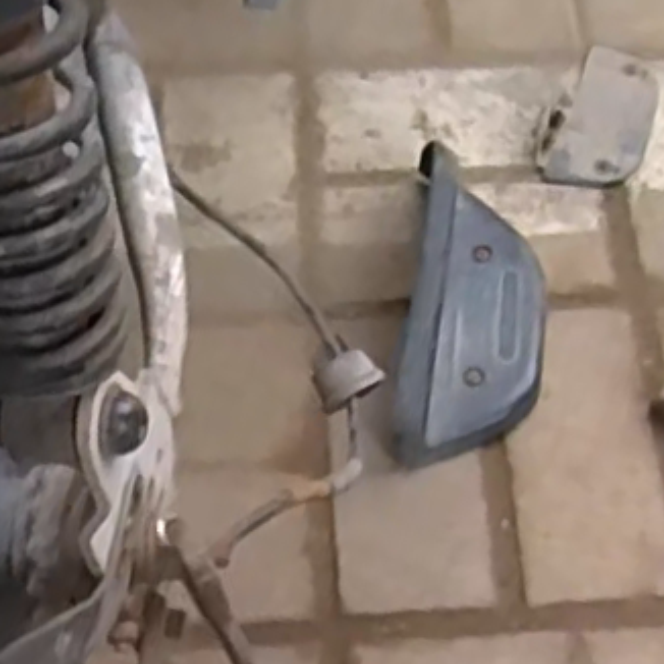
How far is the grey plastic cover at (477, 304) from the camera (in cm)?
65.8
